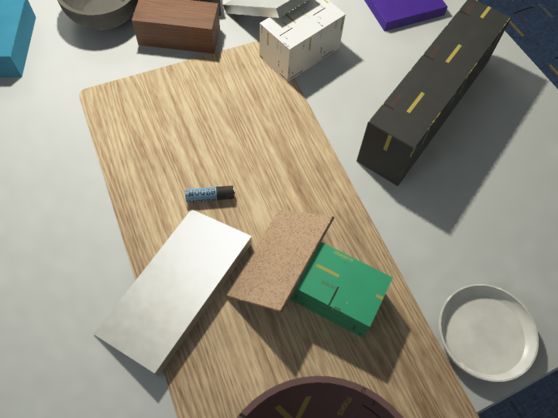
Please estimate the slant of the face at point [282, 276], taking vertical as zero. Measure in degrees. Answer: 54
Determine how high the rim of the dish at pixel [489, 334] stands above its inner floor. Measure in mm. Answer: 10
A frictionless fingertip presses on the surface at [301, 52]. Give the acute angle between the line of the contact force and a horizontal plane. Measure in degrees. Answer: 0
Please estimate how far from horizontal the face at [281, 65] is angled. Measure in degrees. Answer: 90
